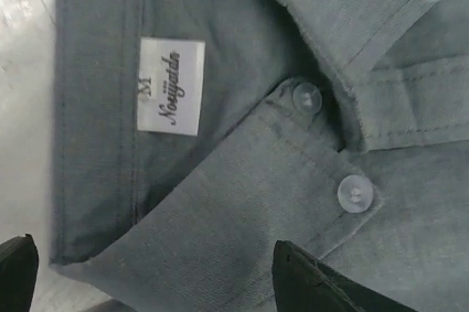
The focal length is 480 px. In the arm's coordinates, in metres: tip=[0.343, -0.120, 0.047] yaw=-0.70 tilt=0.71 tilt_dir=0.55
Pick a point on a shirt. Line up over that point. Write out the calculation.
Shirt: at (411, 144)
Spot straight below the gripper: (141, 232)
Gap right in the image: about 0.088 m
Gap up in the image: about 0.030 m
Image right, in the arm's axes = (cos(yaw), sin(yaw)) = (cos(-0.70), sin(-0.70)) = (0.765, -0.644)
Image up, in the arm's axes = (-sin(yaw), cos(yaw)) = (0.644, 0.765)
Move = gap right * image right + gap up * image up = 0.088 * (0.765, -0.644) + 0.030 * (0.644, 0.765) = (0.087, -0.034) m
Goal = tip + move = (0.343, -0.120) + (0.087, -0.034) = (0.430, -0.154) m
Distance to move = sqrt(0.087^2 + (-0.034)^2) = 0.093 m
Lined up before moving (within 0.02 m)? 0.093 >= 0.02, so no
